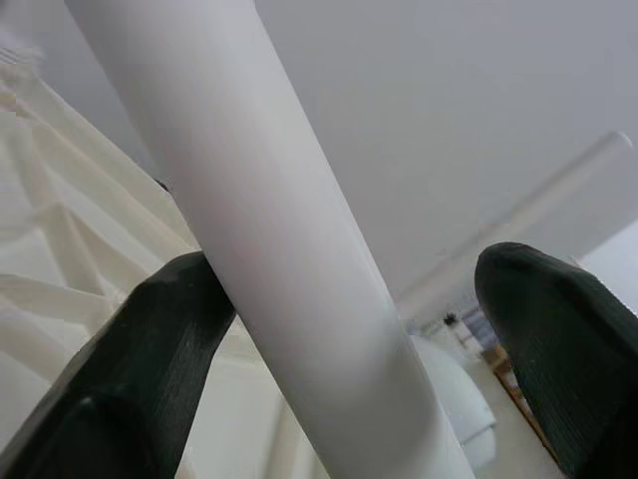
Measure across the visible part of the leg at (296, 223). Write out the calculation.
True size ≈ 2.9 cm
Edges: (214, 270), (344, 197)
Size in pixels = sqrt((344 - 214)^2 + (270 - 197)^2) = 149 px
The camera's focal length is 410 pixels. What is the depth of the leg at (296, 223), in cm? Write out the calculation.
Distance = focal length * true size / size in pixels = 410 * 2.9 / 149 = 8.0 cm
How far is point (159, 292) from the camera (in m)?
0.071
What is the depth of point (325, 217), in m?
0.076
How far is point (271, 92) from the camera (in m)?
0.074
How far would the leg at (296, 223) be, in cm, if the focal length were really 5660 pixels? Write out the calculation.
Distance = focal length * true size / size in pixels = 5660 * 2.9 / 149 = 110.2 cm
